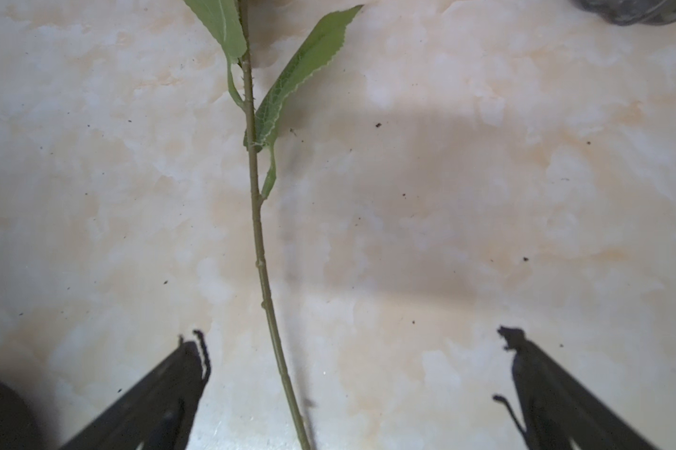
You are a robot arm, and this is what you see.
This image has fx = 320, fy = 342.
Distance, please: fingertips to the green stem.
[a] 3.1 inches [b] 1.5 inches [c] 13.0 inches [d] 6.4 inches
a
